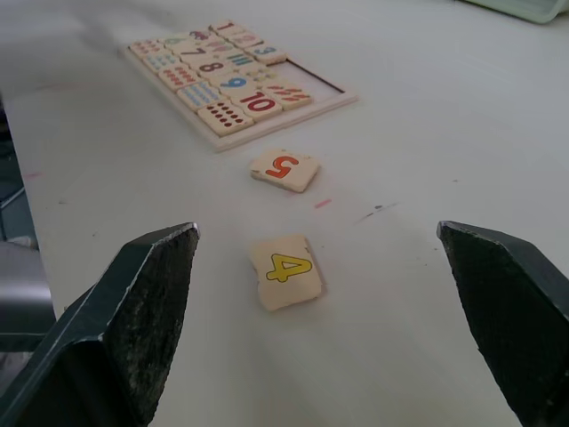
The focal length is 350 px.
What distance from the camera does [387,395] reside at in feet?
0.401

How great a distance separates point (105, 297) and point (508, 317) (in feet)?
0.258

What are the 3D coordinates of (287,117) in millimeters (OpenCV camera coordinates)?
(3, -68, 248)

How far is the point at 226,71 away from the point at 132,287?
0.871 ft

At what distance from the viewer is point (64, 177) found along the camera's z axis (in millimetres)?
202

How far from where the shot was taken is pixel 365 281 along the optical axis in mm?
156

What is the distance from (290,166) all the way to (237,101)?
0.085m

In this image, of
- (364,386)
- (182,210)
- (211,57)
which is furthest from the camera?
(211,57)

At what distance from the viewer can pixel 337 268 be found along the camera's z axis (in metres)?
0.161

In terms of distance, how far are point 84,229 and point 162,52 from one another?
214 millimetres

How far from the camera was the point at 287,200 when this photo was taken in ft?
0.632

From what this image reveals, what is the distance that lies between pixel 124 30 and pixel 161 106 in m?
0.175

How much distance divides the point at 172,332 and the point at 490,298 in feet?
0.238

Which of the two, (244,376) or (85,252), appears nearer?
(244,376)

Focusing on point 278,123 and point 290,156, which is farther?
point 278,123

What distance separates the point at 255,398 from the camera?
0.398 feet

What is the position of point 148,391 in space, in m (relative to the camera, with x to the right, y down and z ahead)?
(-0.026, 0.035, 0.067)

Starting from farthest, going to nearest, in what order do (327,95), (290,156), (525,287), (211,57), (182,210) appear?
(211,57) > (327,95) > (290,156) > (182,210) > (525,287)

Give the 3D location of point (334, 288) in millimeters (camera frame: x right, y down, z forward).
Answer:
(23, 33, 154)

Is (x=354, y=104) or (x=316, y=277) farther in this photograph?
(x=354, y=104)

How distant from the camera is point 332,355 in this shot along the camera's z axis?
13.3 cm

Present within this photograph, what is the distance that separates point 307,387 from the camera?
12.4 centimetres

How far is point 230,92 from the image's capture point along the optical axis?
0.876 feet
